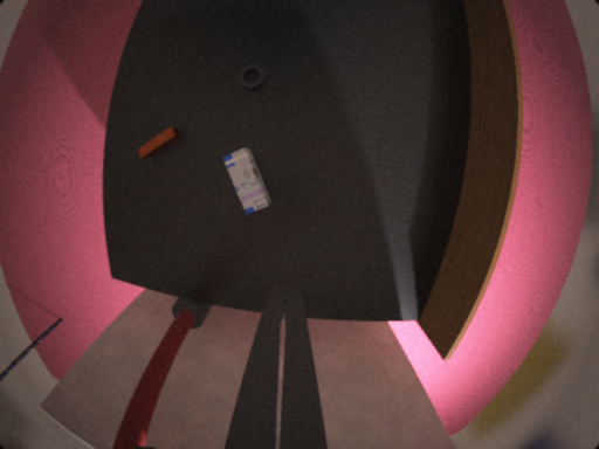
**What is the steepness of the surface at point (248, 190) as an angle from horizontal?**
around 0°

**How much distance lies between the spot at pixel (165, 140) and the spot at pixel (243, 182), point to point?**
around 19.2 cm

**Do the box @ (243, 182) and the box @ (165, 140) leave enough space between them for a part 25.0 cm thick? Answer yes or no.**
no

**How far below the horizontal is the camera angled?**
around 75°

